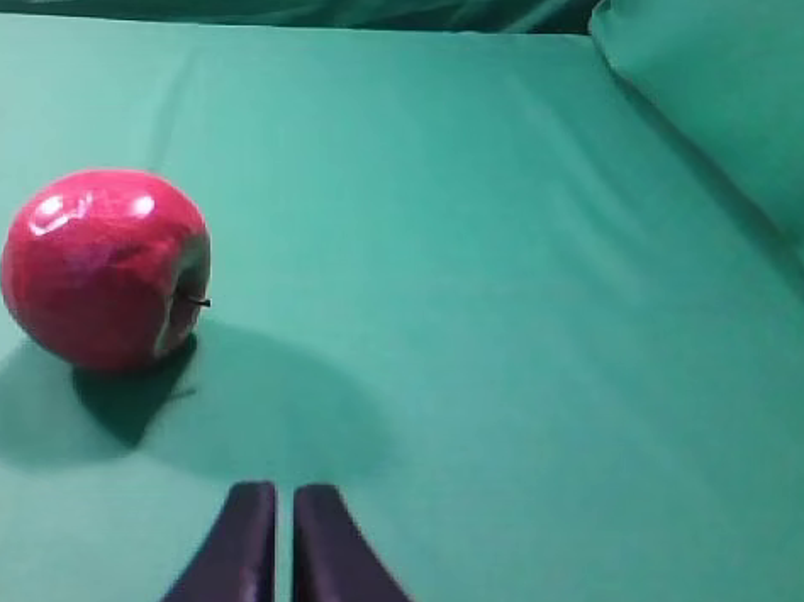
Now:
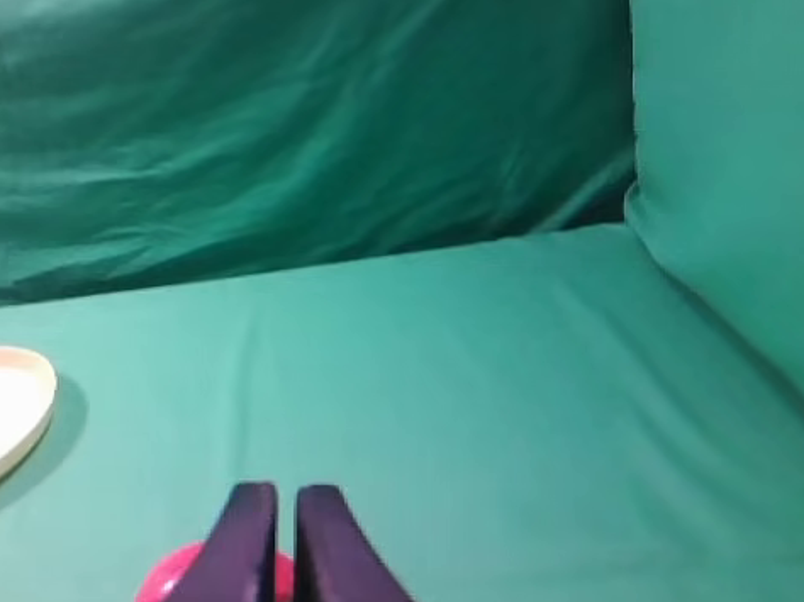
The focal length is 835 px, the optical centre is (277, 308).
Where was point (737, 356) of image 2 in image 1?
[673, 154]
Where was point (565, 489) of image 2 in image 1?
[481, 234]
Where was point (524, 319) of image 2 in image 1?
[471, 98]
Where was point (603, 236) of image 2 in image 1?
[565, 44]
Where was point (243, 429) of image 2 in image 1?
[160, 146]
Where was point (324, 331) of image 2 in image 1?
[263, 79]
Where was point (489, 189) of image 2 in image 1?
out of view
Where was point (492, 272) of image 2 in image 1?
[447, 56]
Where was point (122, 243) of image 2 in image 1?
out of view
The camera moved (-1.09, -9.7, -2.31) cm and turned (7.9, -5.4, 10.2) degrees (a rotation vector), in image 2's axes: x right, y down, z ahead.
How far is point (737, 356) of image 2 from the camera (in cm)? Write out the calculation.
In image 1: (673, 154)
Lens distortion: small
With the camera's turn undone = (673, 154) rotated by (-7.9, 5.4, -10.2) degrees = (739, 190)
Disparity in y = 190 − 356 = -166 px
Pixels from centre = 190 − 308 = -118 px
Depth = (focal length × move down − pixels from centre × move ahead) ÷ disparity = (835 × (-9.7) − (-118) × (-2.31)) ÷ (-166) = (-8099.5 − 272.58) ÷ (-166) = -8372.08 ÷ (-166) = 50.4 cm
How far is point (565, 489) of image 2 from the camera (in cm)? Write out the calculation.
In image 1: (481, 234)
Lens distortion: small
With the camera's turn undone = (481, 234) rotated by (-7.9, 5.4, -10.2) degrees = (558, 306)
Disparity in y = 306 − 489 = -183 px
Pixels from centre = 306 − 308 = -2 px
Depth = (focal length × move down − pixels from centre × move ahead) ÷ disparity = (835 × (-9.7) − (-2) × (-2.31)) ÷ (-183) = (-8099.5 − 4.62) ÷ (-183) = -8104.12 ÷ (-183) = 44.3 cm
